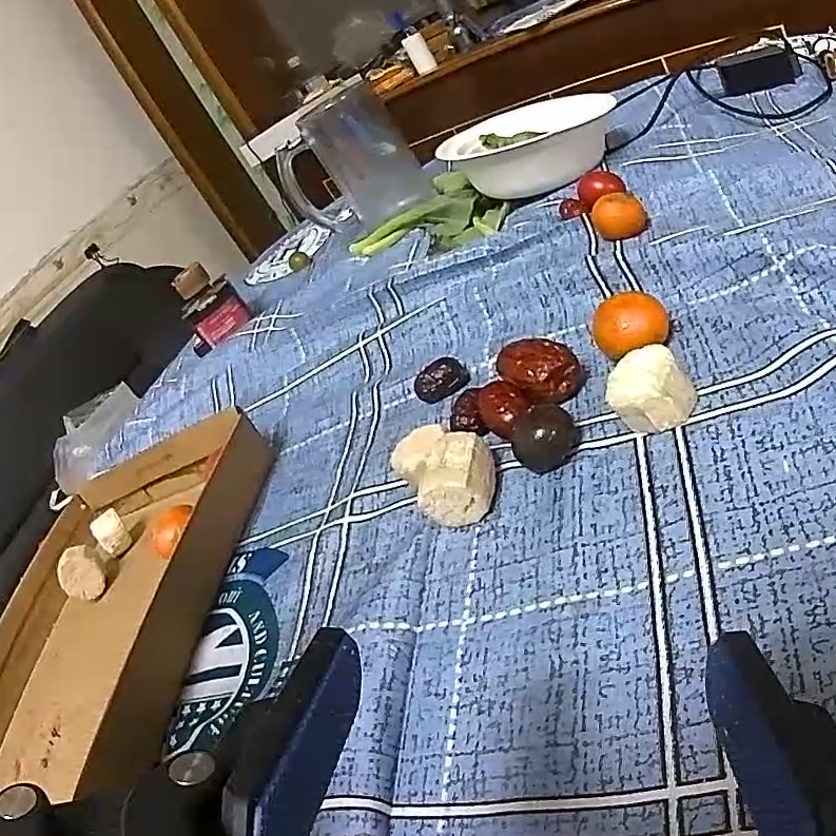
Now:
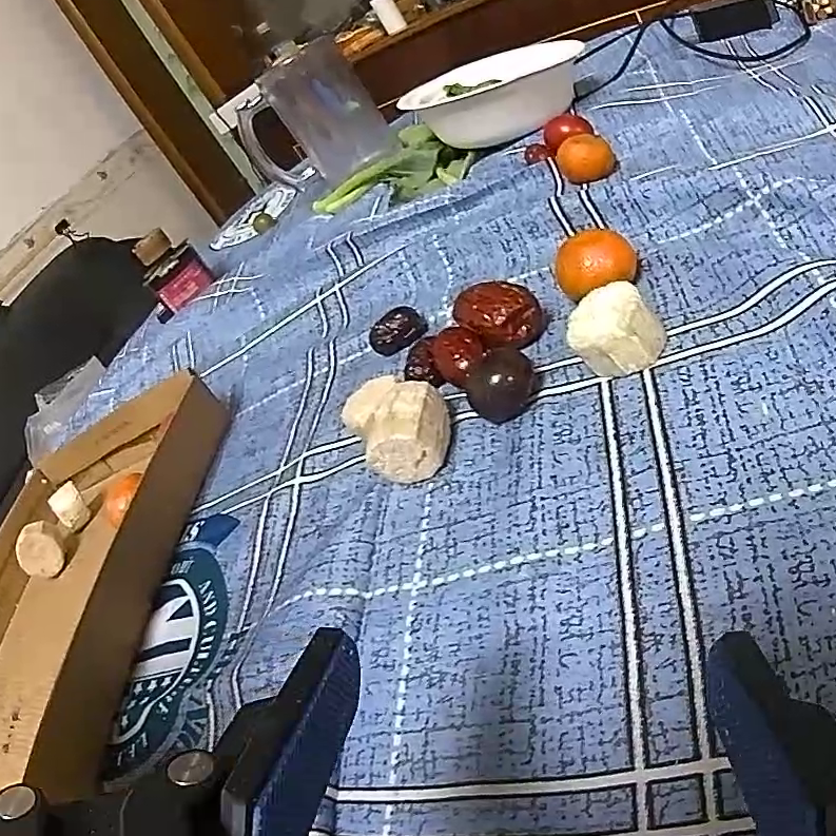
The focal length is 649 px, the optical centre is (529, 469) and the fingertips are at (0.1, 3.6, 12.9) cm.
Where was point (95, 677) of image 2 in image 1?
[143, 699]
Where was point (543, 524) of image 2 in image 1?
[584, 568]
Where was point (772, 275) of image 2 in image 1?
[794, 341]
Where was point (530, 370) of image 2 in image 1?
[571, 425]
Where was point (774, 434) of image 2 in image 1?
[794, 491]
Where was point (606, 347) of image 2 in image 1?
[643, 407]
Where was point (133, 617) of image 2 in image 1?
[181, 643]
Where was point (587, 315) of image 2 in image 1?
[625, 376]
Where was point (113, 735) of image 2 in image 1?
[161, 754]
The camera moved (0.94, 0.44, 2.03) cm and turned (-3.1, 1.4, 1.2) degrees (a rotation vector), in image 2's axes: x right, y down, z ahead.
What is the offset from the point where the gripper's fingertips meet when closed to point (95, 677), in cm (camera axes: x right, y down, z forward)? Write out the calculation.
In image 1: (143, 699)
Lens distortion: too large to triangulate
Depth ≈ 21.1 cm
Right of the camera ≈ -17.7 cm
Down from the camera ≈ 8.5 cm
From the fingertips = (right, down, depth) - fingertips = (-17.7, 8.5, 21.1) - (0.1, 3.6, 12.9) = (-17.8, 4.9, 8.2) cm
If I closed now, would that point be between the fingertips? no
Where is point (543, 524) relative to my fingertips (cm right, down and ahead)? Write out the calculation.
In image 1: (584, 568)
Lens distortion: small
With the camera's turn undone = (584, 568) rotated by (3.1, -1.4, -1.2) degrees = (569, 531)
Disparity in x = 569 - 543 = 26 px
Pixels from centre = 569 - 529 = 40 px
Depth = (focal length × move right - pixels from centre × move ahead) / disparity = (649 × 0.94 - 40 × 2.03) / 26 = (610.06 - 81.2) / 26 = 528.86 / 26 = 20.3 cm
Right of the camera = (x - centre x) × depth / focal length = (543 - 529) × 20.3 / 649 = 0.4 cm
Down from the camera = (y - centre y) × depth / focal length = (524 - 469) × 20.3 / 649 = 1.7 cm
From the fingertips = (right, down, depth) - fingertips = (0.4, 1.7, 20.3) - (0.1, 3.6, 12.9) = (0.3, -1.9, 7.4) cm
If I closed now, would that point be between the fingertips? no
